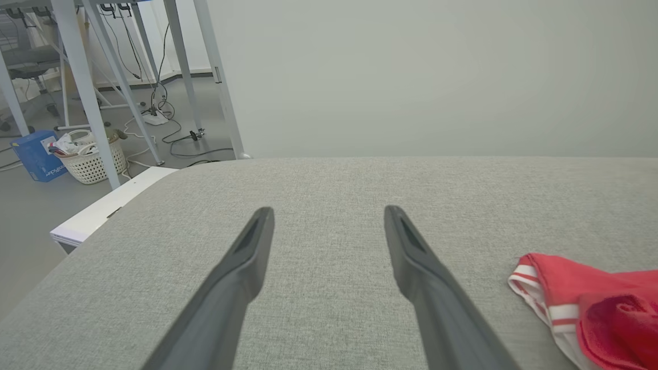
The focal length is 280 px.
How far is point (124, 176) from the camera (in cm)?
123.7
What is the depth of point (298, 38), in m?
0.549
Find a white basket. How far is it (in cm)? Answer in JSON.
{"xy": [91, 163], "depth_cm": 117.2}
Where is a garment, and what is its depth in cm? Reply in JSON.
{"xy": [610, 308], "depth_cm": 15.8}
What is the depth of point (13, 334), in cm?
22.0
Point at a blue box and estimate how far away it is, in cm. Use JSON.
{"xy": [39, 163], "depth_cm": 125.3}
